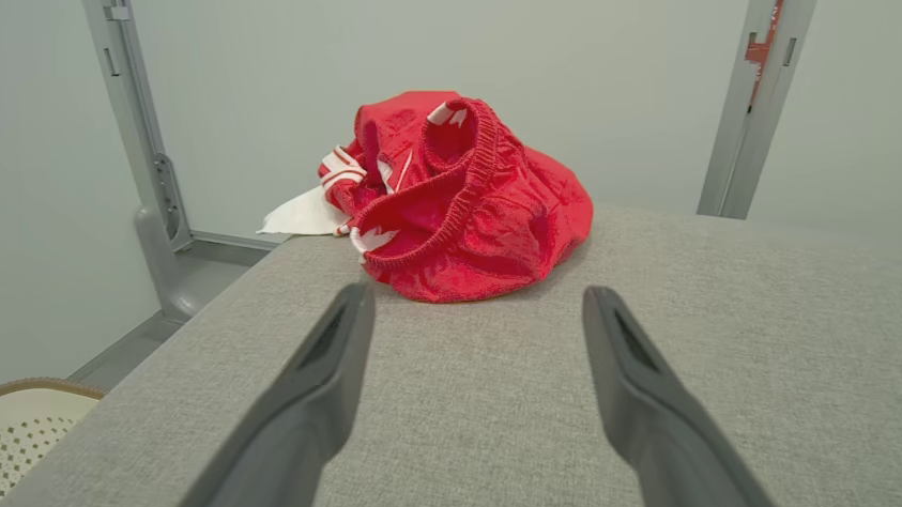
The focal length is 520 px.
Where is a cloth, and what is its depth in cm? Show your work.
Position in the image: (463, 212)
Edge pixels: (383, 281), (506, 127)
Size in the image = √((506 - 383)² + (281 - 127)²) = 197 px
Actual size ≈ 13.5 cm
Depth = focal length · actual size / size in the image = 520 · 13.5 / 197 = 35.6 cm
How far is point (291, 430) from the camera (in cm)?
7.2
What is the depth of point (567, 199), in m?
0.423
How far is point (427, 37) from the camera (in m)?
0.773
